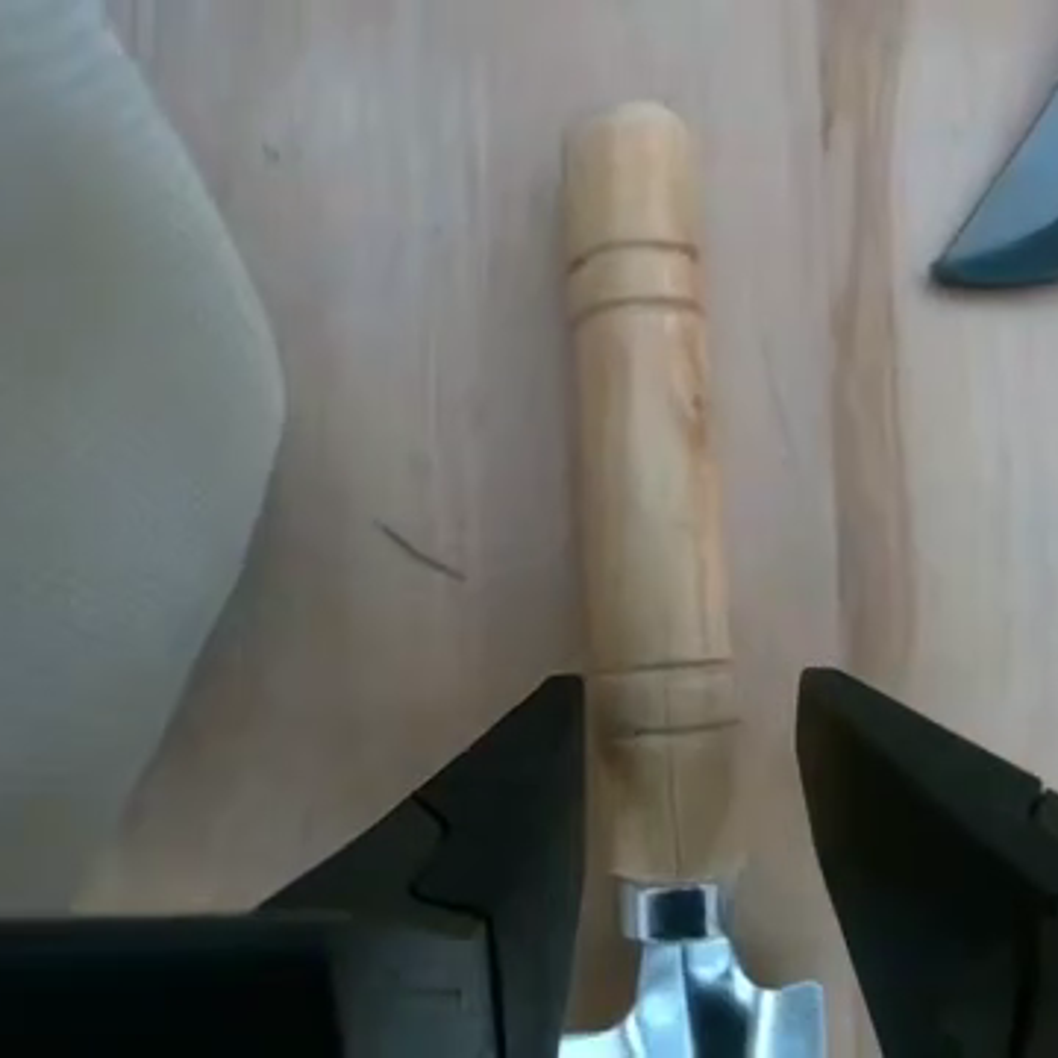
The wooden handle — real length? Use a full sentence.
=> Based on the photo, the length of the wooden handle is estimated at 89 mm.
What gripper opening do I need for the wooden handle? Use a full sentence.
=> The physical width of the wooden handle comes out to 16 mm.
Where along the depth axis is the wooden handle, counting from the camera? Use a full sentence.
=> The wooden handle sits 105 mm from the camera.
